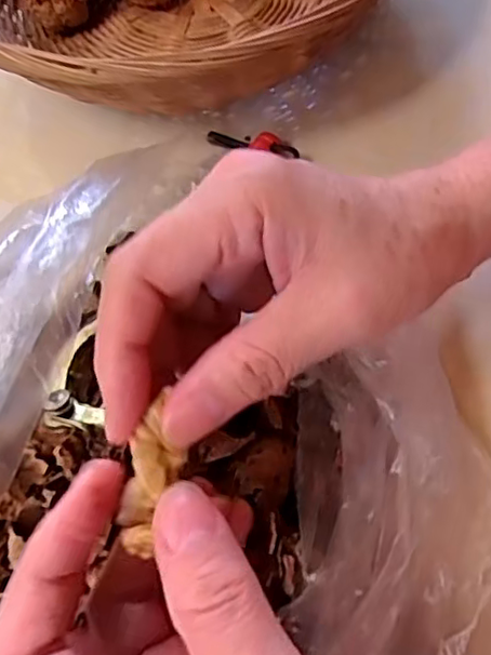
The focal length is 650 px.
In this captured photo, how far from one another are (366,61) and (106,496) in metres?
0.26

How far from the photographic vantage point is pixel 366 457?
0.777 ft

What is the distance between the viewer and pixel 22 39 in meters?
0.36

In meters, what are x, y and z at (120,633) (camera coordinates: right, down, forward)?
(-0.033, 0.082, 0.201)

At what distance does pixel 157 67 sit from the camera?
255 millimetres

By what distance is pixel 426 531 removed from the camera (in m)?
0.21

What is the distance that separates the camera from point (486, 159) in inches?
8.24

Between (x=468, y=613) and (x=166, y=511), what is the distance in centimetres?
11.6

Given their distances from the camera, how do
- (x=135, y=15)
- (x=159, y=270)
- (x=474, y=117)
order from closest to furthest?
(x=159, y=270) → (x=474, y=117) → (x=135, y=15)

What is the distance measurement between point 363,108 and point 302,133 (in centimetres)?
3.6

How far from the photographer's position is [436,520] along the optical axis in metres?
0.22

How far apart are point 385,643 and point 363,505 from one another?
4.0 centimetres

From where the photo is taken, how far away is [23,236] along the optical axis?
0.24 m

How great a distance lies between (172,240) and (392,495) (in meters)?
0.12

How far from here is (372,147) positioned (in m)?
0.32

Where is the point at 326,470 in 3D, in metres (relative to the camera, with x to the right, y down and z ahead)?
(0.030, 0.050, 0.242)

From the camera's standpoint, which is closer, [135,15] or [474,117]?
[474,117]

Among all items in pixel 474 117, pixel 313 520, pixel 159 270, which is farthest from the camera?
pixel 474 117

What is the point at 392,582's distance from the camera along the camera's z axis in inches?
8.33

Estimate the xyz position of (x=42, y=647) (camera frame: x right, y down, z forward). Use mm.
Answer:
(-45, 72, 171)

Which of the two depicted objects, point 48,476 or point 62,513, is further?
point 48,476

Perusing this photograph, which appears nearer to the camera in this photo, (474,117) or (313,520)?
(313,520)

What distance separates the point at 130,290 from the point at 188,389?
0.099 feet
